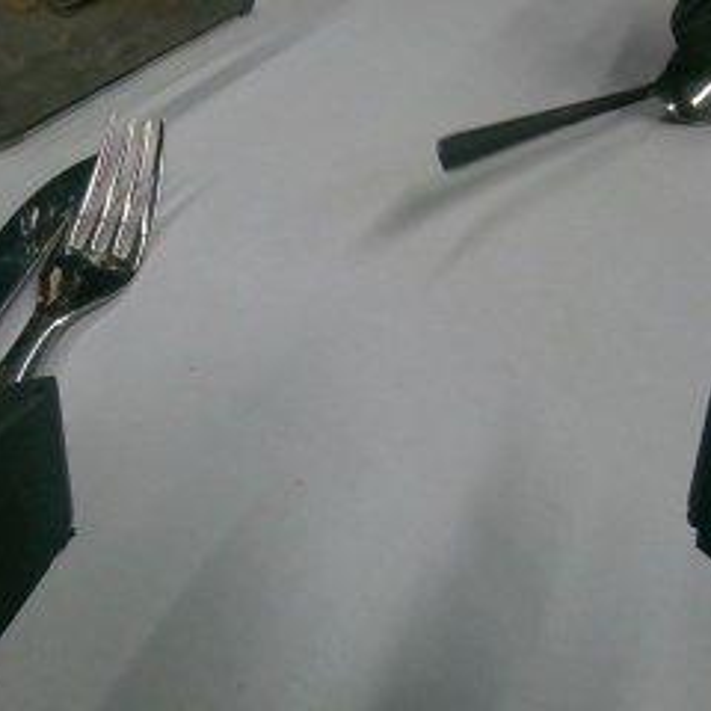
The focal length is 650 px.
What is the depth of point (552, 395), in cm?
16.7
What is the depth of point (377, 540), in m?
0.14
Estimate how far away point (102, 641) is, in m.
0.12
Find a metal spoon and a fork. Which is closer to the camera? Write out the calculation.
Metal spoon: at (706, 90), depth ~ 25.3 cm
Fork: at (90, 268), depth ~ 17.2 cm
Depths: 17.2 < 25.3
Closer: fork
